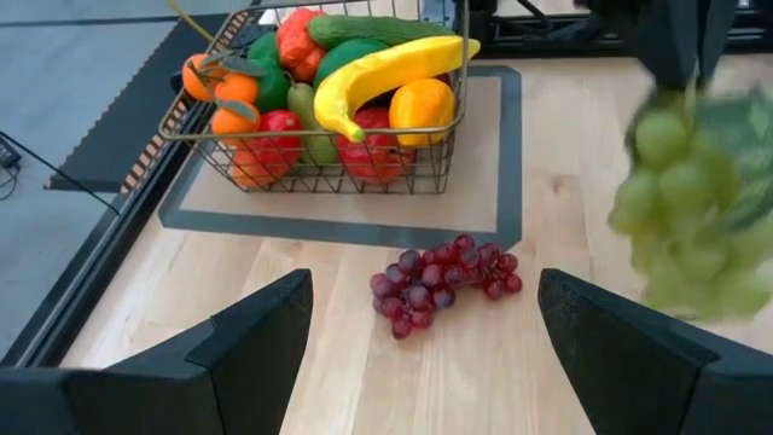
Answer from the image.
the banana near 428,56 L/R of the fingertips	right
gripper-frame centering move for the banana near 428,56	right by 0.02 meters, up by 0.08 meters
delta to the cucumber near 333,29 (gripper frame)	left by 0.07 meters, up by 0.10 meters, forward by 0.34 meters
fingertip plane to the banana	0.30 meters
